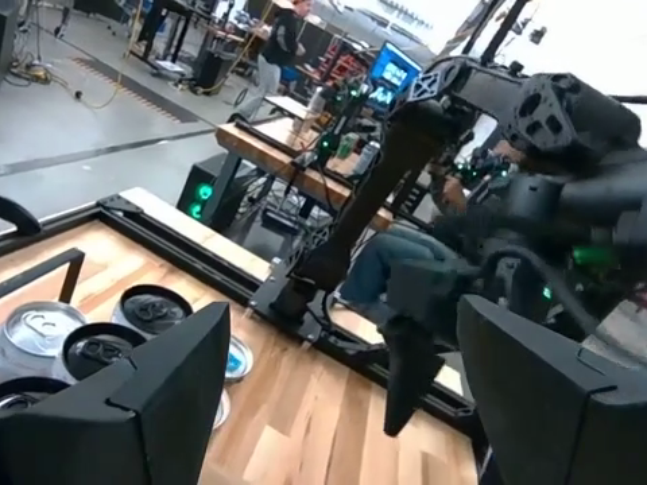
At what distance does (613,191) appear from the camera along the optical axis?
0.770ft

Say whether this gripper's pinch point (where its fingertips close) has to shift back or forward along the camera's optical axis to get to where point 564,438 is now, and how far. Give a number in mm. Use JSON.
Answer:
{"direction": "back", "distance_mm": 39}

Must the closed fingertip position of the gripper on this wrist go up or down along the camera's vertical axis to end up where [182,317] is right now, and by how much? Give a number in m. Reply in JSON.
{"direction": "down", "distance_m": 0.036}

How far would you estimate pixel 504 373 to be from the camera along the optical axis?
0.283ft

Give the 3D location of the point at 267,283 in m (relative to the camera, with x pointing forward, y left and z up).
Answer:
(0.772, 0.100, -0.073)

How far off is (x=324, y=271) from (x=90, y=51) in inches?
228.04

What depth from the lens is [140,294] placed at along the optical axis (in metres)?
0.32

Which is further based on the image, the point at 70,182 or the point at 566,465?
the point at 70,182

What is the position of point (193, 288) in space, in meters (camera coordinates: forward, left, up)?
(0.705, 0.214, -0.076)

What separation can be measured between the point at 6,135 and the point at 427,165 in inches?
123.99

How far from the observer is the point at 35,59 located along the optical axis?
396.3 cm

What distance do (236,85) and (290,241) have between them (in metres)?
3.69

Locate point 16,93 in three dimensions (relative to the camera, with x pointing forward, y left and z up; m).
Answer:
(3.340, 2.465, 1.199)

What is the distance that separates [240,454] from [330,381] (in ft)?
0.72

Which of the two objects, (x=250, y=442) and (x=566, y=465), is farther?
(x=250, y=442)

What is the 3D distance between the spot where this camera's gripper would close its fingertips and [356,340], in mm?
687

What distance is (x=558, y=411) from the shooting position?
0.07 metres

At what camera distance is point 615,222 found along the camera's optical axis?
232 mm

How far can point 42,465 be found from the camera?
4.1cm

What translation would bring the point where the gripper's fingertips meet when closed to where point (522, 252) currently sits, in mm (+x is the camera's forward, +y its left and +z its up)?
(174, -122, 14)

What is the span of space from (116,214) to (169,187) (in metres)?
2.61

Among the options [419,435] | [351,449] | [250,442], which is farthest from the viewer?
[419,435]

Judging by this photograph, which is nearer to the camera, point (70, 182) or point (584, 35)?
point (70, 182)

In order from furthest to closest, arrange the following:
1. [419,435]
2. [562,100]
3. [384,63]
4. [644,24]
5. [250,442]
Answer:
[644,24] → [384,63] → [419,435] → [250,442] → [562,100]

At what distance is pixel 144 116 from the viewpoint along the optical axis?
14.109ft

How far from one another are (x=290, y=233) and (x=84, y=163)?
1.50m

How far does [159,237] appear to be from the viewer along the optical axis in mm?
760
